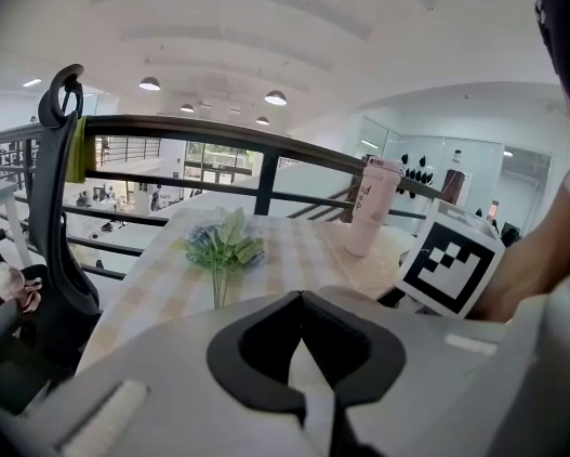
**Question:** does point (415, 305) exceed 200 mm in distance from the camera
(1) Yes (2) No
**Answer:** 2

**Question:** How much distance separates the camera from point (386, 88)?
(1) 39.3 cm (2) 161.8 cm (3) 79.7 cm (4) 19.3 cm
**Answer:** 2

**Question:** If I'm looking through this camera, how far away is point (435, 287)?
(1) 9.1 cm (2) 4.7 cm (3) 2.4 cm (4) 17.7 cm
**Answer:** 1

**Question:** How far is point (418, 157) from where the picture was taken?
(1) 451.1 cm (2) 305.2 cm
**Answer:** 2

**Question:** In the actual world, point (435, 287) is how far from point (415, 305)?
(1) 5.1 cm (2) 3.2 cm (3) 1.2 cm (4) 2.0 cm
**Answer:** 2

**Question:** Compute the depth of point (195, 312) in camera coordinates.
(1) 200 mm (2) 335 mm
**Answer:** 1

